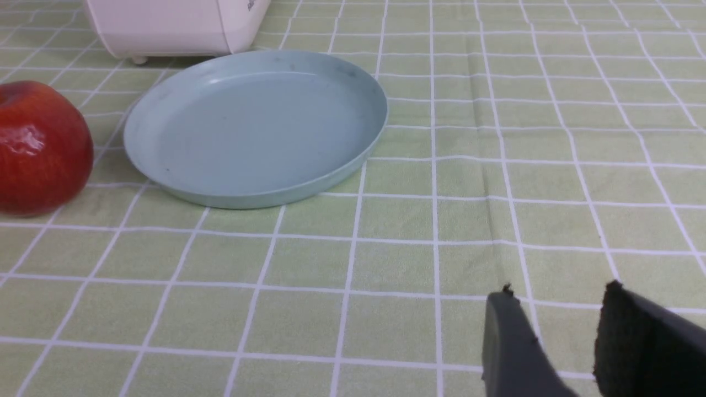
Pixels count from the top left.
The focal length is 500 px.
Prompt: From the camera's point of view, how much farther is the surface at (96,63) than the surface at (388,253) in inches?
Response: The gap is 7.3 in.

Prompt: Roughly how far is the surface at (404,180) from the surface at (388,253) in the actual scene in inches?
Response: Roughly 2.6 in in a straight line.

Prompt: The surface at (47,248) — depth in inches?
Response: The depth is 11.8 in.

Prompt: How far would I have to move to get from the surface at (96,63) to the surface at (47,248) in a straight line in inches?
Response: About 9.5 in.

